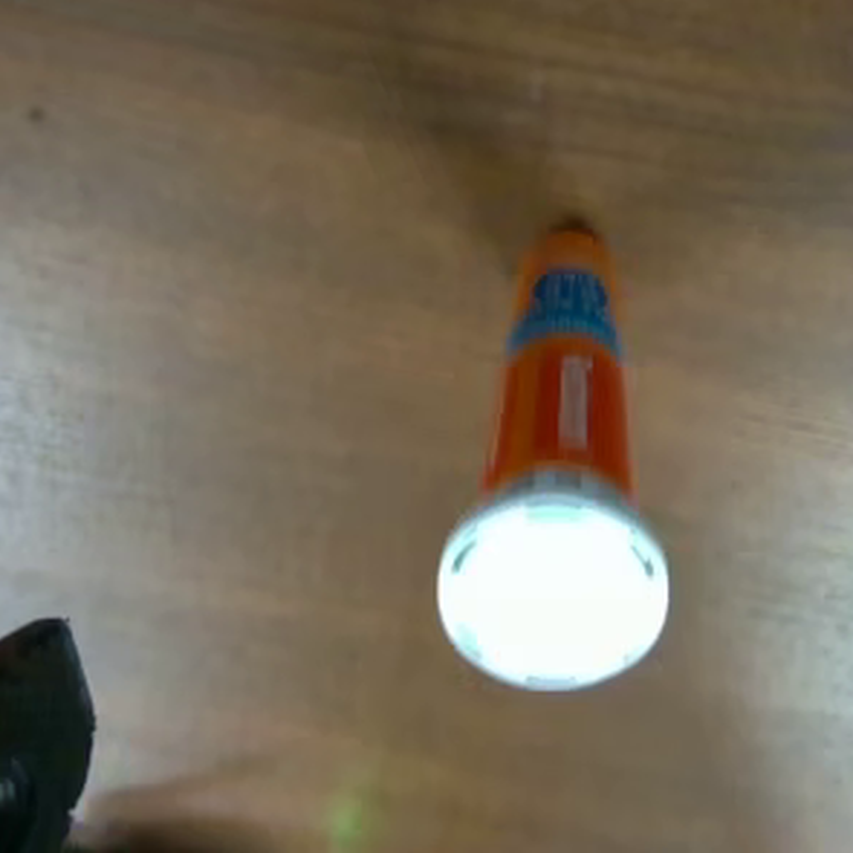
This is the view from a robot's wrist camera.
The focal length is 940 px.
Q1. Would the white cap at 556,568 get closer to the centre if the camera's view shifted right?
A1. yes

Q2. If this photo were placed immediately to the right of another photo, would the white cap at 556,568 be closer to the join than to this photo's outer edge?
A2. no

